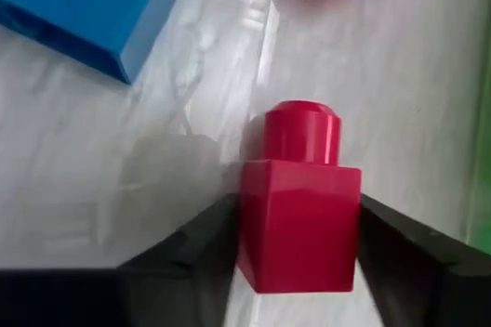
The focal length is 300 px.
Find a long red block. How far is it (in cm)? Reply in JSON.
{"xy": [298, 190], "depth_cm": 8.7}
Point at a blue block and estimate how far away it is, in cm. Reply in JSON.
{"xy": [100, 26], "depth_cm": 7.5}
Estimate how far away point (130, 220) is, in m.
0.103
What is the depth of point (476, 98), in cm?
15.0
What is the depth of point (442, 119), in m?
0.144
